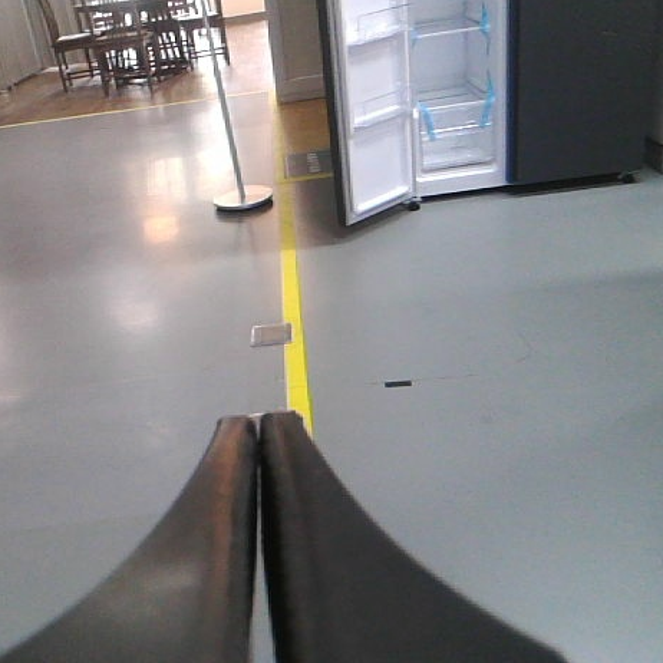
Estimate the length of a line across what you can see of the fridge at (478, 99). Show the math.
Real span ≈ 119.2 cm
Edges: (327, 99), (649, 99)
Span in pixels = 649 - 327 = 322 px
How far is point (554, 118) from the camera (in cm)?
260.3
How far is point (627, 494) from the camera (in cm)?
129.2
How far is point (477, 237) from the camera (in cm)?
242.0
